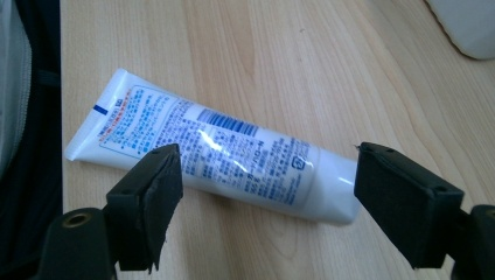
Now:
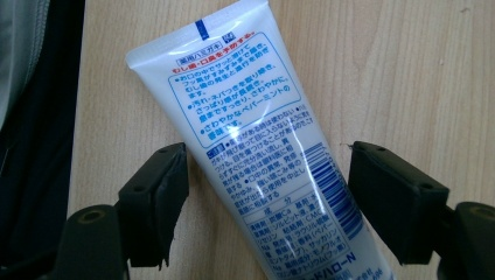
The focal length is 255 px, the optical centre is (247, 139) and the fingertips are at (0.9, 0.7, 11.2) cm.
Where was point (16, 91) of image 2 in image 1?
[4, 167]
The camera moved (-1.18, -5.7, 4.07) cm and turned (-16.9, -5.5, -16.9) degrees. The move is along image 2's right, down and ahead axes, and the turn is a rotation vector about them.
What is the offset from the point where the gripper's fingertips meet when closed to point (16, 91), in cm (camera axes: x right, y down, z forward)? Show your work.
In image 1: (4, 167)
Lens distortion: small
Corrected for the turn = (4, 167) rotated by (16.9, 5.5, 16.9) degrees = (49, 26)
Disparity in y = 26 - 91 = -65 px
Pixels from centre = 26 - 139 = -113 px
Depth = (focal length · move down - pixels from centre · move ahead) / disparity = (255 · (-5.7) - (-113) · 4.07) / (-65) = (-1453.5 - (-459.91)) / (-65) = -993.59 / (-65) = 15.3 cm
Right of the camera = (x - centre x) · depth / focal length = (16 - 247) · 15.3 / 255 = -13.9 cm
Down from the camera = (y - centre y) · depth / focal length = (91 - 139) · 15.3 / 255 = -2.9 cm
Offset = (right, down, depth) - fingertips = (-13.9, -2.9, 15.3) - (0.9, 0.7, 11.2) = (-14.8, -3.6, 4.1) cm
Between the fingers? no
